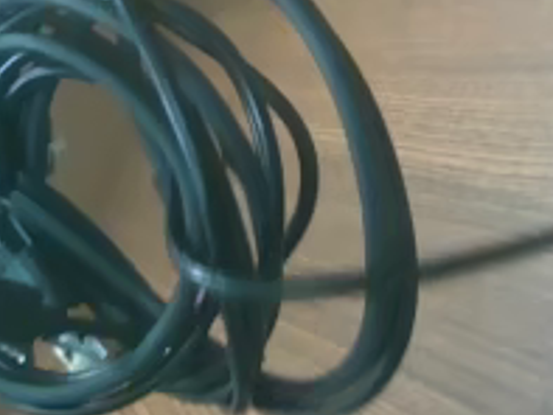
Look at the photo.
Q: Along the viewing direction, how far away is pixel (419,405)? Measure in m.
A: approx. 0.36 m
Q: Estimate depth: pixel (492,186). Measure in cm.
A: approx. 37 cm
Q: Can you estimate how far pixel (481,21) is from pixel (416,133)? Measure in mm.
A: approx. 58 mm
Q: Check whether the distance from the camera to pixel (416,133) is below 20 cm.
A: no
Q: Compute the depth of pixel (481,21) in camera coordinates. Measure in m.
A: approx. 0.42 m
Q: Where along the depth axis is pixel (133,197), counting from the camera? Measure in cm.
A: approx. 80 cm
